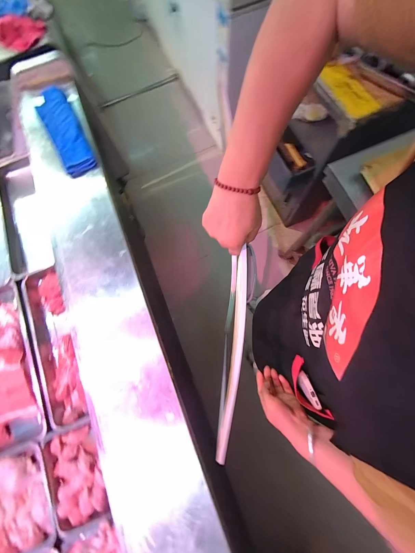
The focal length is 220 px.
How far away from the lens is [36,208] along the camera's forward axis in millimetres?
933

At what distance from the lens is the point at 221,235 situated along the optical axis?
34.5cm

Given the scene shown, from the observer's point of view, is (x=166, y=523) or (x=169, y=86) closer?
(x=166, y=523)

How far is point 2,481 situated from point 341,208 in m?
1.38

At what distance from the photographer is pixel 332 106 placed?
73.8 centimetres

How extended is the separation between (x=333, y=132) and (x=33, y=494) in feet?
5.40

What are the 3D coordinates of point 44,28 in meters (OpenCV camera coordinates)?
(-0.605, -0.925, 0.818)

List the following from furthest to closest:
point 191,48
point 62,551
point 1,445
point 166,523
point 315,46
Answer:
point 191,48
point 1,445
point 62,551
point 166,523
point 315,46

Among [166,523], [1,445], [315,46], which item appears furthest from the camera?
[1,445]

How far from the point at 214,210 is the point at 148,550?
2.269ft

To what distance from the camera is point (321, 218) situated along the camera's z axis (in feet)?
2.91

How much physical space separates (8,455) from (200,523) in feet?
2.20

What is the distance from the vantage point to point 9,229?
3.256ft

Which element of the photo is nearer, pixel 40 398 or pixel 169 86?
pixel 40 398

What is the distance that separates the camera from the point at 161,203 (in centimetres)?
157.9

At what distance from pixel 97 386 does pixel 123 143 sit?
7.501ft

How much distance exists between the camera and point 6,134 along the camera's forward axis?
90.3 centimetres

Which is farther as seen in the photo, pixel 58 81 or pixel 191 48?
pixel 191 48

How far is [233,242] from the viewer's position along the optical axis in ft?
1.13

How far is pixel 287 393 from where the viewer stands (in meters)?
0.51

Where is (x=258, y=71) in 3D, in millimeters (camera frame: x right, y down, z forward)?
(55, -223, 240)

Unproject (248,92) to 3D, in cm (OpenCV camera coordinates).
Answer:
(4.7, -21.1, 25.2)

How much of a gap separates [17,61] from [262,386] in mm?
1263
